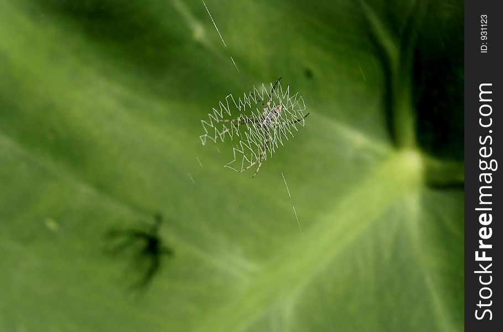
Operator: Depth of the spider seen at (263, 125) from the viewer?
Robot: 7.4in.
